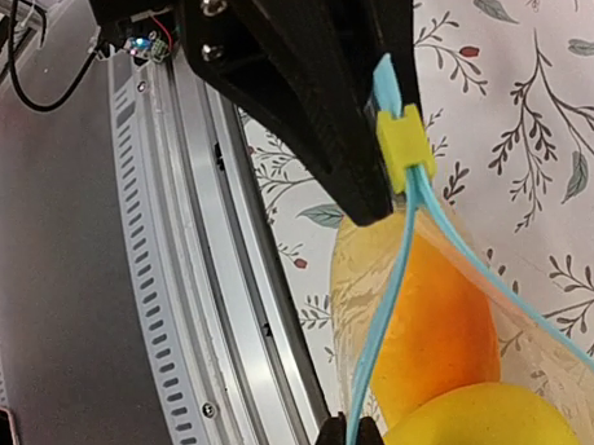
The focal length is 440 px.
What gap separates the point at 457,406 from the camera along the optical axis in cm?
11.8

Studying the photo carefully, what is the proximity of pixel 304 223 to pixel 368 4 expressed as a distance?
18.4cm

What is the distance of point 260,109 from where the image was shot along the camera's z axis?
114 millimetres

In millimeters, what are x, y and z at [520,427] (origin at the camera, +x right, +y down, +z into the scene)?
(60, 58, 102)

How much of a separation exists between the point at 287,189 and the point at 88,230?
224 millimetres

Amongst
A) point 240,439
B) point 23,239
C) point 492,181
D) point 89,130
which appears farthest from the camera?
point 23,239

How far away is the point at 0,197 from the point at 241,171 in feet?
1.522

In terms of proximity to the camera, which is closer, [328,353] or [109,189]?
[328,353]

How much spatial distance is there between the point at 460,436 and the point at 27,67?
0.725 m

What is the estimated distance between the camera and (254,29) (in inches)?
3.37

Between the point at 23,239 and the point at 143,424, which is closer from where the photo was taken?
the point at 143,424

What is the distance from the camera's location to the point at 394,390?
142 mm

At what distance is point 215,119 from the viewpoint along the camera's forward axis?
31.6 centimetres

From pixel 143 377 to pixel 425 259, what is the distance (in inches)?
10.38

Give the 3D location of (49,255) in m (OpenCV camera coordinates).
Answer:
(-0.266, 0.037, 0.425)

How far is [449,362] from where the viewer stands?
13.8 cm

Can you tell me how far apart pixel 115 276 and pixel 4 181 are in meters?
0.346

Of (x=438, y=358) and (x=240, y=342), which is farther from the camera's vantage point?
(x=240, y=342)

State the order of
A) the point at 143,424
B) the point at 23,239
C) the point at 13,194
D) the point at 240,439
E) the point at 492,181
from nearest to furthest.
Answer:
the point at 492,181, the point at 240,439, the point at 143,424, the point at 23,239, the point at 13,194

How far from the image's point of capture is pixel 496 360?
5.81 inches

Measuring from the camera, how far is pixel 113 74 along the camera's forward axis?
1.346 feet

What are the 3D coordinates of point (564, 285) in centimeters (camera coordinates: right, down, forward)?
(12.4, 3.1, 17.9)

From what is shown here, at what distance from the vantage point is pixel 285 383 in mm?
251
